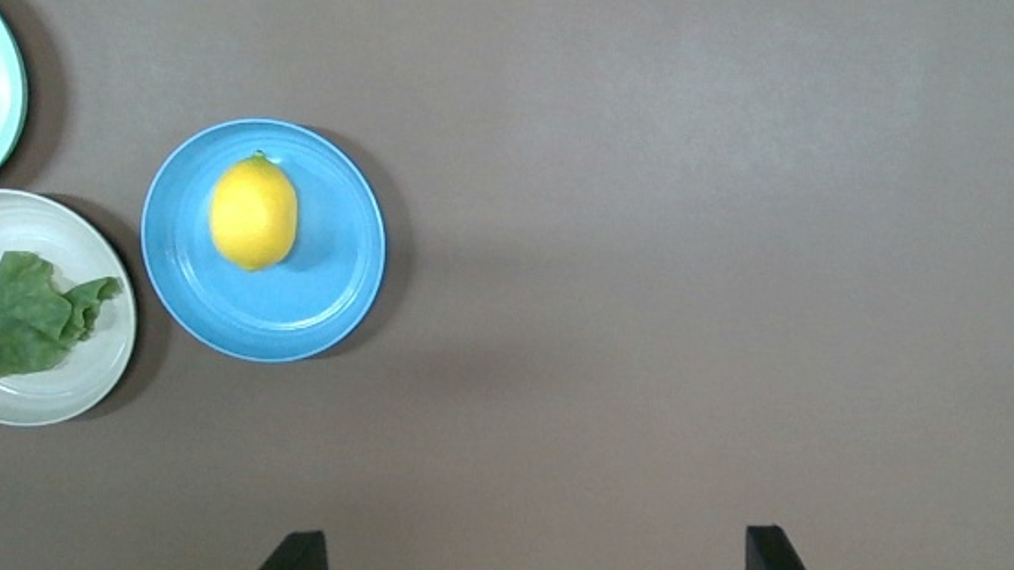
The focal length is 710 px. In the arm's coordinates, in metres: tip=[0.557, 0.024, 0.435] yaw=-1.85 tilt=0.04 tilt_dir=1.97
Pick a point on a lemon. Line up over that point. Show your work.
Lemon: pixel (253, 202)
Spot straight below the gripper: (582, 278)
Offset right in the image ~ -0.243 m
Offset up in the image ~ 0.069 m
Image right, in the arm's axes = (cos(yaw), sin(yaw)) = (cos(-1.85), sin(-1.85)) = (-0.276, -0.961)
Image up, in the arm's axes = (-sin(yaw), cos(yaw)) = (0.961, -0.276)
Move = offset right * image right + offset up * image up = -0.243 * (-0.276, -0.961) + 0.069 * (0.961, -0.276) = (0.133, 0.214) m
Goal = tip + move = (0.557, 0.024) + (0.133, 0.214) = (0.690, 0.238) m
Length of the move = sqrt(0.133**2 + 0.214**2) = 0.252 m
Lined up already (within 0.02 m)? 0.252 >= 0.02, so no
